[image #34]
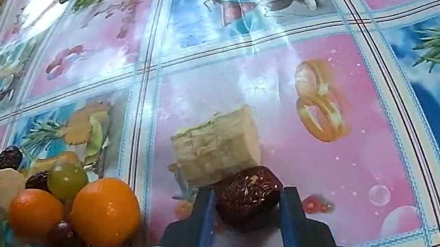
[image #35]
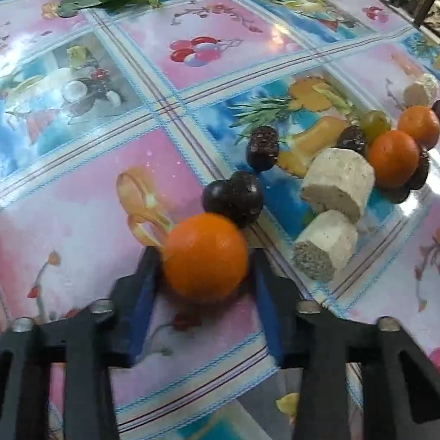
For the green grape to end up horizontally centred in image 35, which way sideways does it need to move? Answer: Left
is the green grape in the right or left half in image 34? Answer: Left
